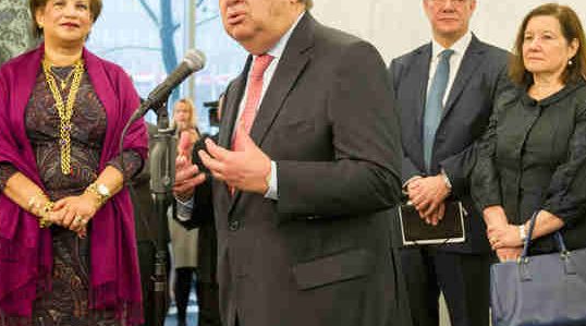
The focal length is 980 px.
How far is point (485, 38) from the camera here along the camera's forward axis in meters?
4.72

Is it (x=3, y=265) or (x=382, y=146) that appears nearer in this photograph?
(x=382, y=146)

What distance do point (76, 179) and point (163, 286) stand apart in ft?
3.57

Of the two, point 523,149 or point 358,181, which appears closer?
point 358,181

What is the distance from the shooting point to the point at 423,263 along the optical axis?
3909 mm

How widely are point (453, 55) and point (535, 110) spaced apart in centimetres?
78

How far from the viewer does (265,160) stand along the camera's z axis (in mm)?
2025

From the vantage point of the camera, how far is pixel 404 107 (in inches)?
158

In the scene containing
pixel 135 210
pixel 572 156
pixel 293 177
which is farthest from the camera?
pixel 135 210

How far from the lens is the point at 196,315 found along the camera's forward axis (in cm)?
839

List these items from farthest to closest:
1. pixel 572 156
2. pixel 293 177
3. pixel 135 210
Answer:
pixel 135 210 > pixel 572 156 > pixel 293 177

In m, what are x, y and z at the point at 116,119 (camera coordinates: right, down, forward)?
(-0.61, -0.15, 3.44)

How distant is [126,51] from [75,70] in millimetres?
5641

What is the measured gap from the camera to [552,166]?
3220 millimetres

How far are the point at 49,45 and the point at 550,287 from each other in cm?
192

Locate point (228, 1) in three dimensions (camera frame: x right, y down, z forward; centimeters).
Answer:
(-15, -37, 223)

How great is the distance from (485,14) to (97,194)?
2.27 metres

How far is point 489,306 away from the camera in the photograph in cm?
378

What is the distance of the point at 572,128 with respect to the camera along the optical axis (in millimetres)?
3204

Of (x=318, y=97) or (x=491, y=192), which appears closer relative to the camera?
(x=318, y=97)

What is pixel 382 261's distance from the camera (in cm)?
221

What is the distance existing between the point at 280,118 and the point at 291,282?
14.1 inches

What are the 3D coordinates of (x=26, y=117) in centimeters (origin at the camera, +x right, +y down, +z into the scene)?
(-90, -16, 338)
